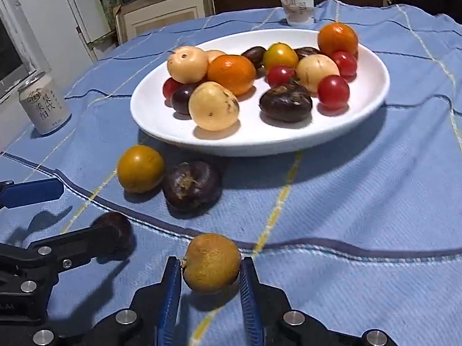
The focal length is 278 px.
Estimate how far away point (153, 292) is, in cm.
9.4
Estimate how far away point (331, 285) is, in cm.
12.9
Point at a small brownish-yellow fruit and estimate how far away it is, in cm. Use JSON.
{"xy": [212, 261], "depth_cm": 12.3}
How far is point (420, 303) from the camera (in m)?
0.10
